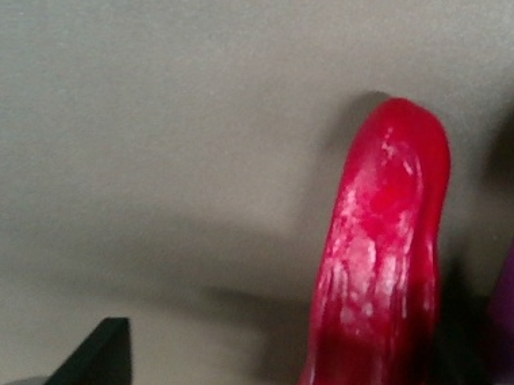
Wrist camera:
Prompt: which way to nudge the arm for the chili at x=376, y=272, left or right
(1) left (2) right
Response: 2

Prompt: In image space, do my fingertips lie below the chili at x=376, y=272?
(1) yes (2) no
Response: 1

